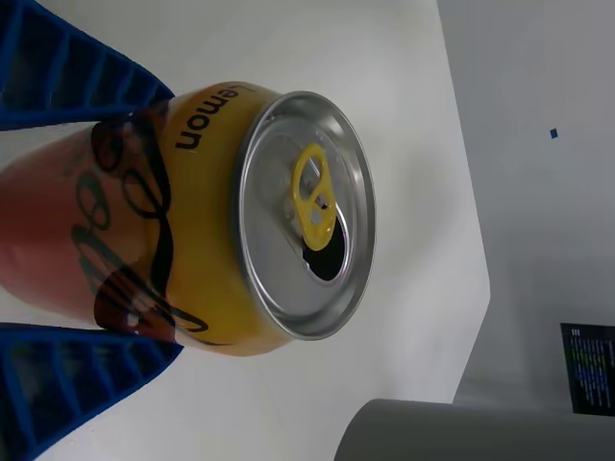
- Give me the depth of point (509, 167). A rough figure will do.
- 1.3 metres
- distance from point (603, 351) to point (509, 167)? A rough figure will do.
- 0.6 metres
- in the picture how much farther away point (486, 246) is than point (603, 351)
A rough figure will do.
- 0.3 metres
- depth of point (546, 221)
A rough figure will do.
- 1.3 metres
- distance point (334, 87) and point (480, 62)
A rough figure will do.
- 1.1 metres
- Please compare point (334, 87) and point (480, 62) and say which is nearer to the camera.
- Point (334, 87)
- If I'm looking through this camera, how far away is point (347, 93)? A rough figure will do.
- 0.4 metres
